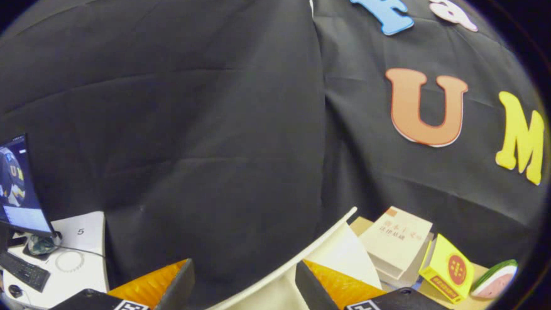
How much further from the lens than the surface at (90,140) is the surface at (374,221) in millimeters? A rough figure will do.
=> 349
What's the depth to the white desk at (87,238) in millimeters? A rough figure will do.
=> 408
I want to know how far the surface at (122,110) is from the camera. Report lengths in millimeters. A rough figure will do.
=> 489
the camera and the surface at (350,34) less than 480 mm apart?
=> No
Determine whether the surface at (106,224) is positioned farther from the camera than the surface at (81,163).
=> Yes
